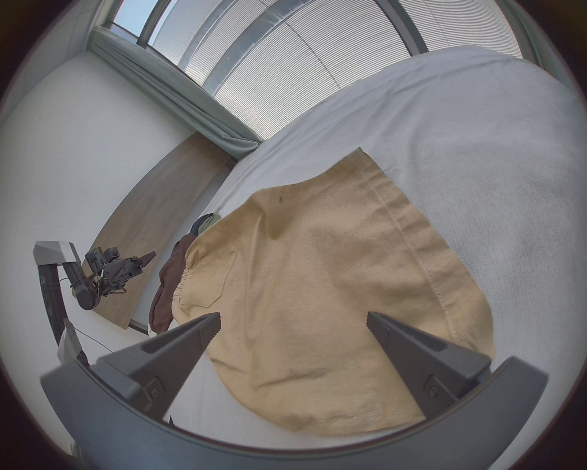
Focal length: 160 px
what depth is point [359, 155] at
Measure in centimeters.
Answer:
17.4cm
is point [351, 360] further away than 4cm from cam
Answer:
Yes
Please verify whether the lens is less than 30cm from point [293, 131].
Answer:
No
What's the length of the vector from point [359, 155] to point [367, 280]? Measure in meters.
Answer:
0.149m
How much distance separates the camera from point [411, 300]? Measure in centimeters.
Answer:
8.3cm
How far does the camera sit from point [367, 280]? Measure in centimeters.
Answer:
11.3cm
